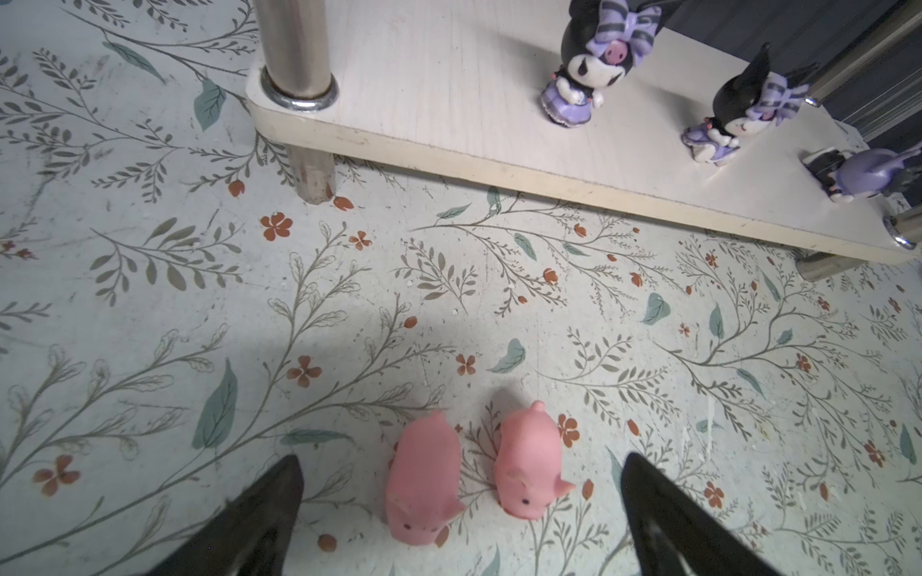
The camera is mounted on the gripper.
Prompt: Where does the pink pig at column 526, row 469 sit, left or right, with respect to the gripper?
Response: right

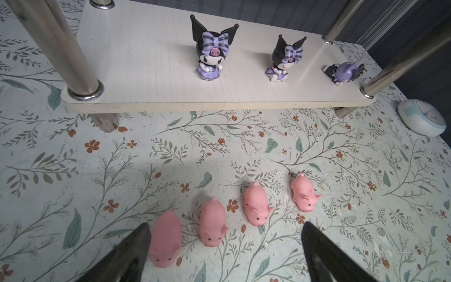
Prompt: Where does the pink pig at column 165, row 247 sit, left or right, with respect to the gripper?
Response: left

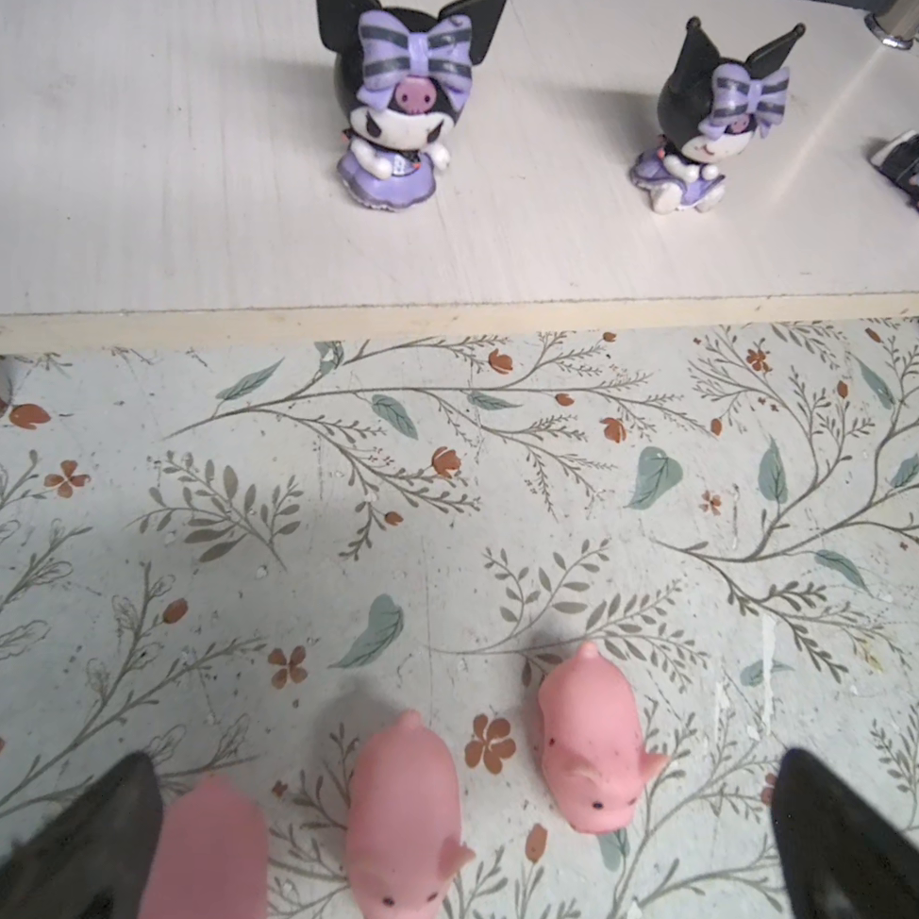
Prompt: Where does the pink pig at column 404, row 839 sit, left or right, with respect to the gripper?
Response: left

